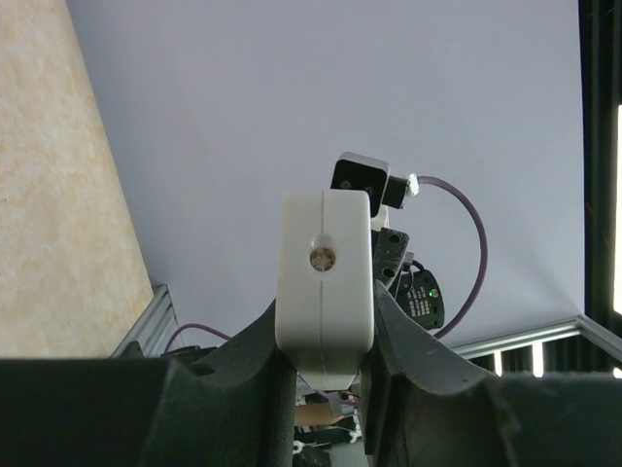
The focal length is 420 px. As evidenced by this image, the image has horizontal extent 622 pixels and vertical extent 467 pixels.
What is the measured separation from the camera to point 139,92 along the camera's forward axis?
0.791 metres

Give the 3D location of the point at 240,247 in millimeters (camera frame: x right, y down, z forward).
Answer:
(-144, 29, 881)

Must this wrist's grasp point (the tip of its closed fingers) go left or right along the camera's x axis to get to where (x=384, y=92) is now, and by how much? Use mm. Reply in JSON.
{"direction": "right", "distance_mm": 137}

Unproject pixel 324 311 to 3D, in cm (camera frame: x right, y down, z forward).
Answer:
(0.3, 1.6, 8.6)

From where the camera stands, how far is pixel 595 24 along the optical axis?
2.160 m

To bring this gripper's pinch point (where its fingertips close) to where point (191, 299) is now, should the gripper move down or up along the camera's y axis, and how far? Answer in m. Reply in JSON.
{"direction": "down", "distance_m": 0.120}

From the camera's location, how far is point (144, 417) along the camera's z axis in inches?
1.22

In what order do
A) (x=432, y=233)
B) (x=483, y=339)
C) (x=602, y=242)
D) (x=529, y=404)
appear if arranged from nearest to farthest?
(x=529, y=404) < (x=432, y=233) < (x=483, y=339) < (x=602, y=242)

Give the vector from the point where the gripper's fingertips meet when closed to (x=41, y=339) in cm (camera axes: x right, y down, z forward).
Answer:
(-30.5, 9.7, 32.8)

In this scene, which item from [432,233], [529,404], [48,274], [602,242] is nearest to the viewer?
[529,404]

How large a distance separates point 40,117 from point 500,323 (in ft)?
3.182

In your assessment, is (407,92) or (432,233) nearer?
(407,92)

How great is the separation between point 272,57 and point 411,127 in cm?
30.2

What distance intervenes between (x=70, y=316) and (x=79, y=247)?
0.332 feet

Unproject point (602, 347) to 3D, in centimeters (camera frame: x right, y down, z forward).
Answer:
(65.7, 25.8, 90.1)

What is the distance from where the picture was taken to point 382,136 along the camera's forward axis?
839 millimetres

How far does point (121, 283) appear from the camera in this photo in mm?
699

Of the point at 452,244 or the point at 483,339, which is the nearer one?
the point at 452,244

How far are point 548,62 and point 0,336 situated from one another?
0.986 metres

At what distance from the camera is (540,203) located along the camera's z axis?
0.897m

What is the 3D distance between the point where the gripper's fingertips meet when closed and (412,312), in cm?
22.7

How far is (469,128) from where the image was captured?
2.772 ft

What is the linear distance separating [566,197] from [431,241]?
32.0 centimetres

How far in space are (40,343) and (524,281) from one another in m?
0.922

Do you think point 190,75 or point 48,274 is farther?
point 190,75

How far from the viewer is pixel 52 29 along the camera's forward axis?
0.634 m

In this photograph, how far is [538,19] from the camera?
2.616 feet
